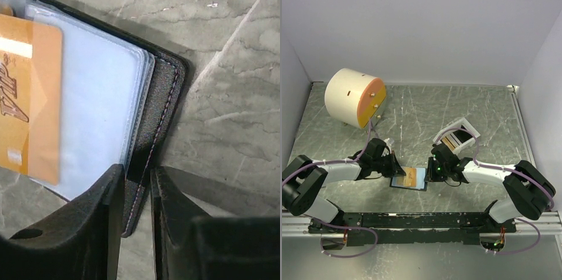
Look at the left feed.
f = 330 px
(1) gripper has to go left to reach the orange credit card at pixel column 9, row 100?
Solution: Yes
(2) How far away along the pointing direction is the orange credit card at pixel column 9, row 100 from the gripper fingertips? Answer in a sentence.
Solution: Projected onto the approach axis, the distance from the fingertips to the orange credit card at pixel column 9, row 100 comes to 30 millimetres.
